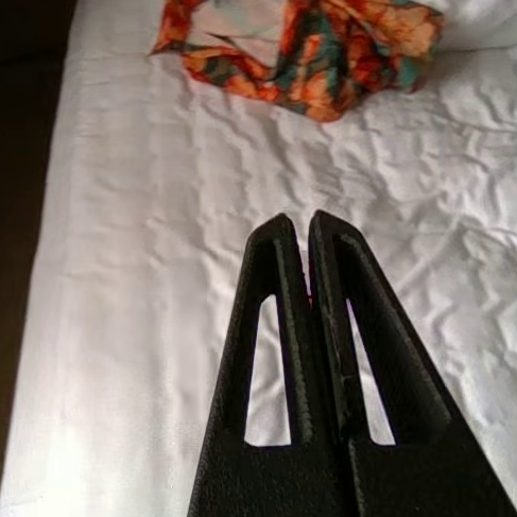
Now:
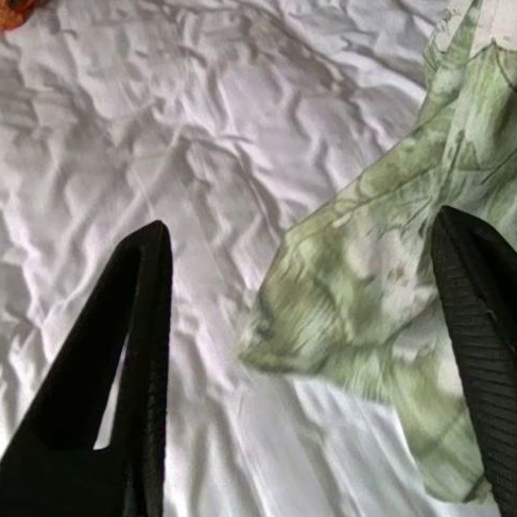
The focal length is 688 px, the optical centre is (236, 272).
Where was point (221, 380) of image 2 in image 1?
[479, 418]
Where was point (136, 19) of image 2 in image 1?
[430, 128]
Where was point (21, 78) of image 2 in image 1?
[331, 158]
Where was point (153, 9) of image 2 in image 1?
[444, 122]
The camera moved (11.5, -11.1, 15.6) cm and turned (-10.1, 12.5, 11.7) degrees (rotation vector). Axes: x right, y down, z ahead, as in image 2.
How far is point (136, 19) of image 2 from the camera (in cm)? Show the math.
Match in image 1: (430, 128)
Lens distortion: small
Corrected for the turn = (430, 128) rotated by (10.1, -12.5, -11.7) degrees = (236, -20)
Disparity in x = 236 - 136 = 100 px
Pixels from centre = 236 - 236 = 0 px
Depth = (focal length * move right - pixels from centre * move ahead) / disparity = (688 * 11.5 - 0 * 15.6) / 100 = (7912 - 0) / 100 = 7912 / 100 = 79.1 cm
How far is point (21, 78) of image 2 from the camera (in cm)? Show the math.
Match in image 1: (331, 158)
Lens distortion: small
Corrected for the turn = (331, 158) rotated by (10.1, -12.5, -11.7) degrees = (143, 27)
Disparity in x = 143 - 21 = 122 px
Pixels from centre = 143 - 236 = -93 px
Depth = (focal length * move right - pixels from centre * move ahead) / disparity = (688 * 11.5 - (-93) * 15.6) / 122 = (7912 - (-1450.8)) / 122 = 9362.8 / 122 = 76.7 cm
